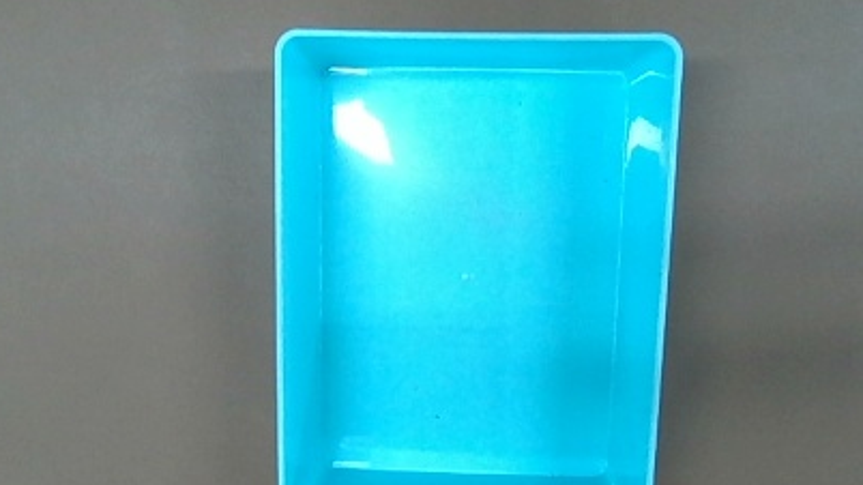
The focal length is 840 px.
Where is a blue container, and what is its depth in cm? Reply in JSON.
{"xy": [473, 183], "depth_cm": 60.3}
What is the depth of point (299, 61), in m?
0.528
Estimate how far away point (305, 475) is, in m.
0.587
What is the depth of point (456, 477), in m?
0.632
